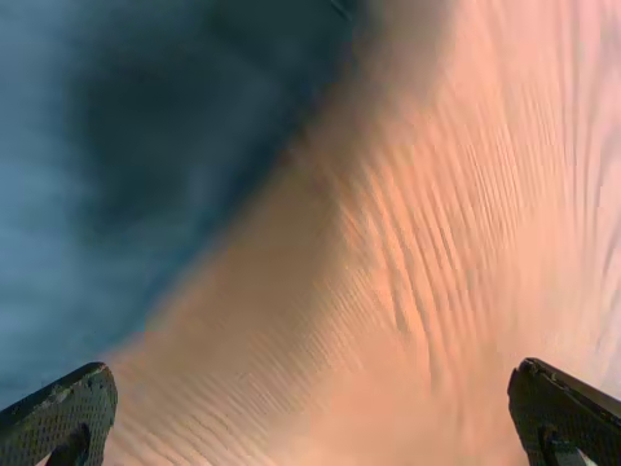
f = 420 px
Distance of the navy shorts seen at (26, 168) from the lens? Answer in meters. 0.172 m
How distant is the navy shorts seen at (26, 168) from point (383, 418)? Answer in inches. 12.2 in
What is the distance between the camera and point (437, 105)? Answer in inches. 10.2 in
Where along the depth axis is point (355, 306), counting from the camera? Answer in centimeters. 28.8 cm
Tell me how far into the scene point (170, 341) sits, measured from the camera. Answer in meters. 0.231 m
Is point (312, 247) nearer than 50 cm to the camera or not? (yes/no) Yes
